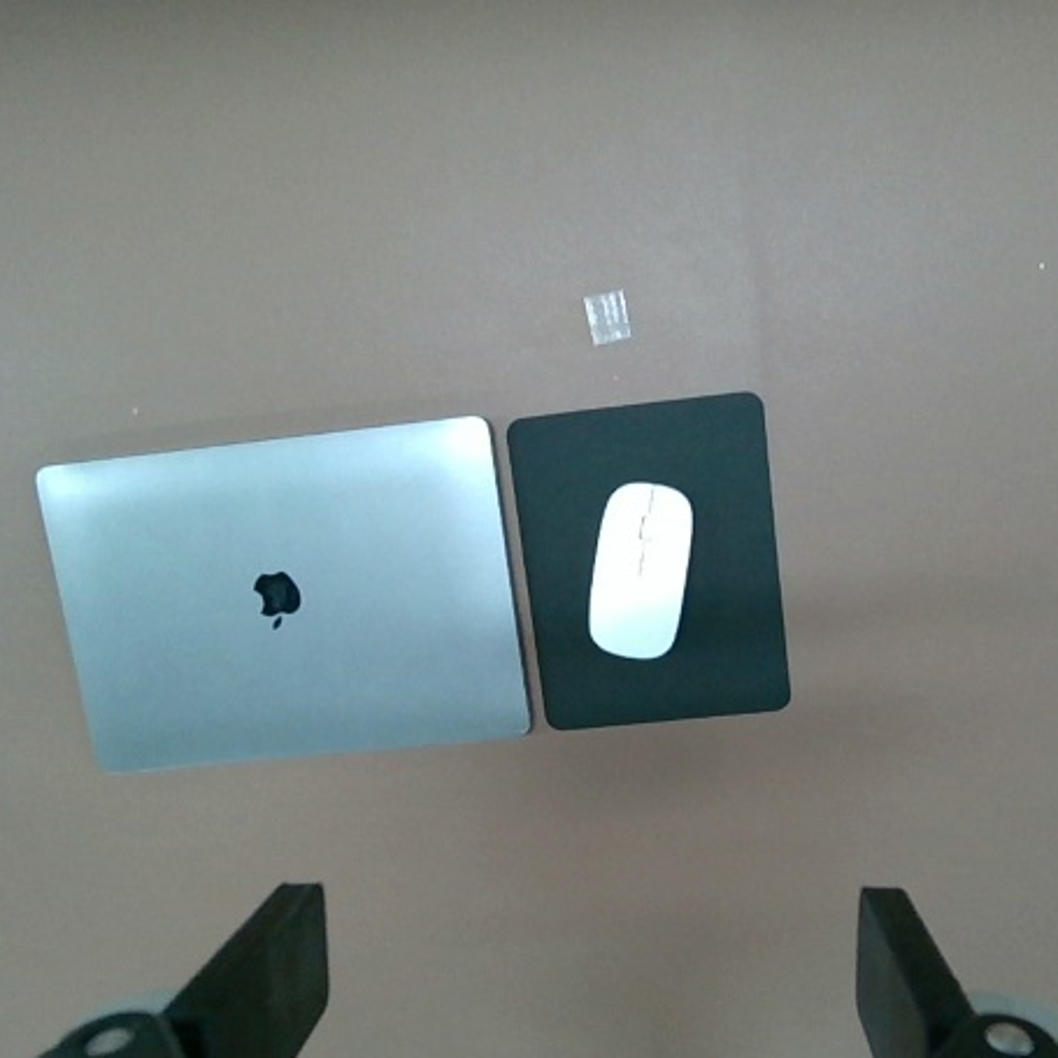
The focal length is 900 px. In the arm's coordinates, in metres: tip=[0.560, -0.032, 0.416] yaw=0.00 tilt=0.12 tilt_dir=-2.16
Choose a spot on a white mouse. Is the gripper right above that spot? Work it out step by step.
White mouse: pixel (640, 563)
Where the gripper would land: (677, 544)
Offset right in the picture ≈ -0.024 m
Offset up in the picture ≈ -0.013 m
Picture right, in the arm's axes = (cos(yaw), sin(yaw)) = (cos(0.00), sin(0.00)) = (1.000, 0.000)
Picture up, in the arm's axes = (-sin(yaw), cos(yaw)) = (0.000, 1.000)
Move = offset right · picture right + offset up · picture up = -0.024 · (1.000, 0.000) + (-0.013) · (0.000, 1.000) = (-0.024, -0.013) m
Goal = tip + move = (0.560, -0.032) + (-0.024, -0.013) = (0.536, -0.045) m
Distance to move = √((-0.024)² + (-0.013)²) = 0.027 m
Lined up (within 0.02 m)? 0.027 ≥ 0.02, so no
